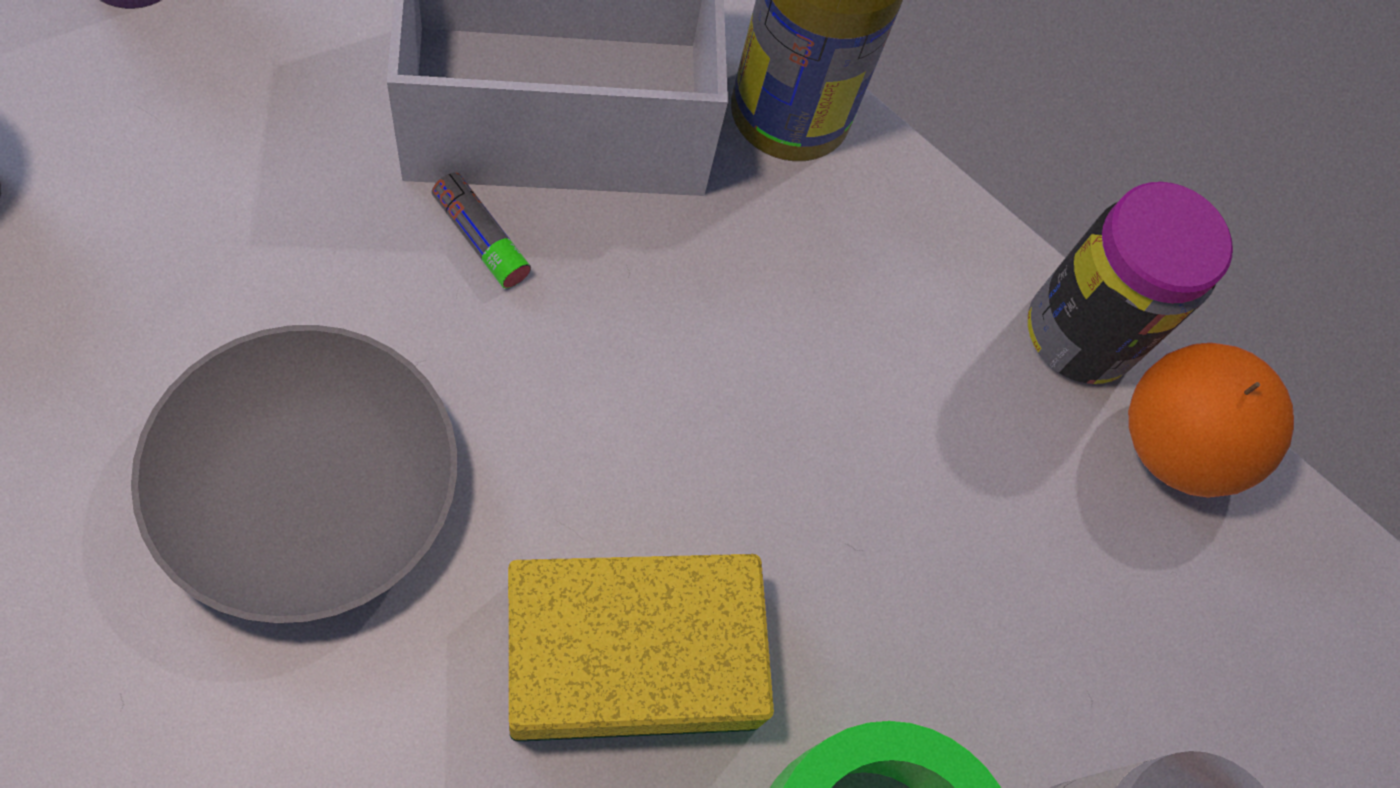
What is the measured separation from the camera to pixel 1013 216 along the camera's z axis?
715 millimetres

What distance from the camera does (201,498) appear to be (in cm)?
58.8

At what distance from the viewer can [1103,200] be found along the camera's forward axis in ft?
5.205

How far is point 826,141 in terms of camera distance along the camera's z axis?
69.8 cm

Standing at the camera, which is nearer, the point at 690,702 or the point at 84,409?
the point at 690,702

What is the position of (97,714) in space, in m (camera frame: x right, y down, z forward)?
(-0.261, 0.139, 0.554)

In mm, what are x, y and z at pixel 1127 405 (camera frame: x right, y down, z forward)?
(227, 6, 678)

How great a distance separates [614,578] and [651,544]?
0.167 feet

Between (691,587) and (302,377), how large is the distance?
214 millimetres

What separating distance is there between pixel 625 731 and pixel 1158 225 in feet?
1.100

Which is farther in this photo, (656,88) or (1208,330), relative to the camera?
(1208,330)

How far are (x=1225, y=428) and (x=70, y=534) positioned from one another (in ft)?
1.765

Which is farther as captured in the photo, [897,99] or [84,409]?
[897,99]

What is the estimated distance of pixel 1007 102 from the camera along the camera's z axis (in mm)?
1625

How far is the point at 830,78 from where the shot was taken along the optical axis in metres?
0.641

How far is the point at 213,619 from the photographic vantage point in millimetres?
576

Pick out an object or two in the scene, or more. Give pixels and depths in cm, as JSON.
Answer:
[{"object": "jar", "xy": [1129, 282], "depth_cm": 59.1}, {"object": "bowl", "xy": [294, 473], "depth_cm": 60.2}]

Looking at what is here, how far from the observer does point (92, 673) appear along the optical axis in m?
0.560
